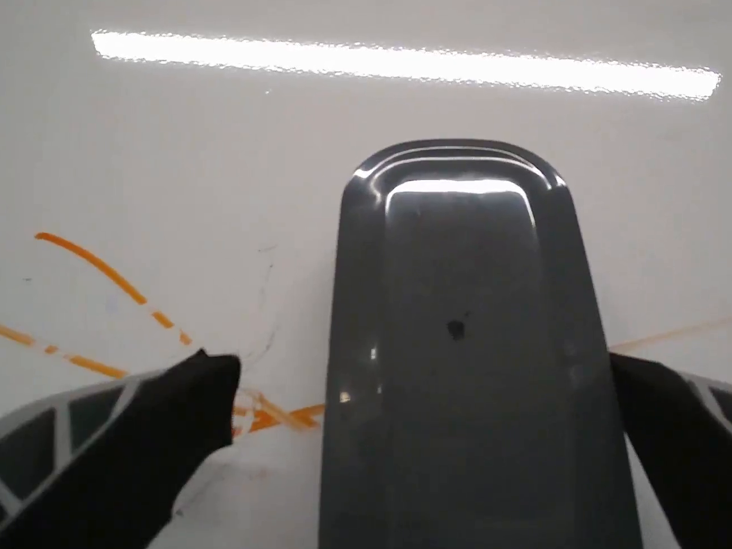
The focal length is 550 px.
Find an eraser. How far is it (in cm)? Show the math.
Position in the image: (467, 443)
Edge pixels: (323, 432), (624, 432)
Size in pixels = 624 - 323 = 301 px
Real size ~ 5.4 cm
Distance from the camera = focal length * real size / size in pixels = 550 * 5.4 / 301 = 9.9 cm
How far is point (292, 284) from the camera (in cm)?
14.6
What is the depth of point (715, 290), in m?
0.148
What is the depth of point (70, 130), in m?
0.178
